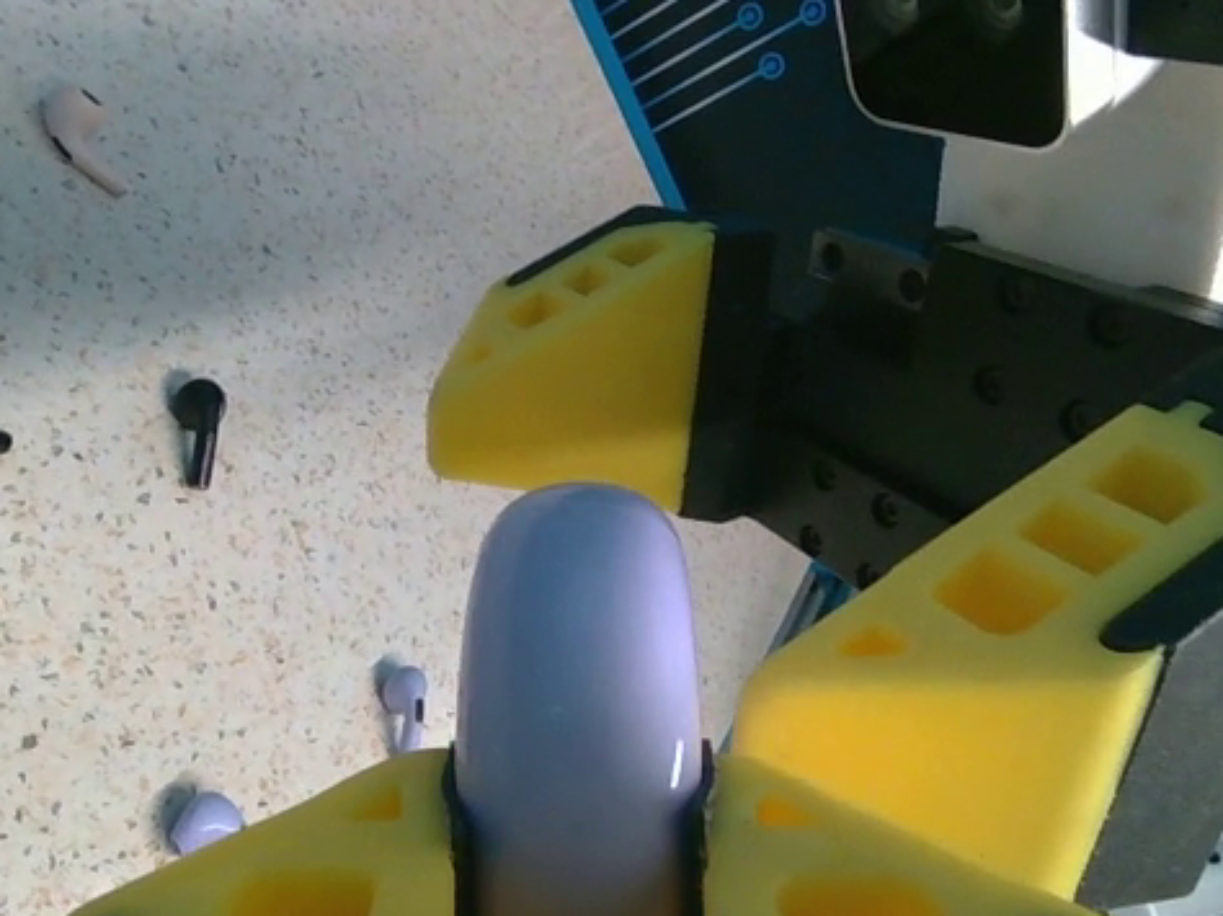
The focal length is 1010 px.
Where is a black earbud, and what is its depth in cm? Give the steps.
Location: (197, 403)
Endpoints: (198, 380), (198, 488)
Size in pixels = 488 - 380 = 108 px
Real size ≈ 3.2 cm
Distance from the camera = focal length * real size / size in pixels = 1010 * 3.2 / 108 = 29.9 cm
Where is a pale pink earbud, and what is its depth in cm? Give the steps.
Location: (70, 114)
Endpoints: (66, 86), (91, 178)
Size in pixels = sqrt((91 - 66)^2 + (178 - 86)^2) = 95 px
Real size ≈ 2.6 cm
Distance from the camera = focal length * real size / size in pixels = 1010 * 2.6 / 95 = 27.6 cm
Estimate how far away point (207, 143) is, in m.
0.340
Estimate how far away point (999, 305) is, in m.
0.158
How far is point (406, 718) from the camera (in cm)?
31.7
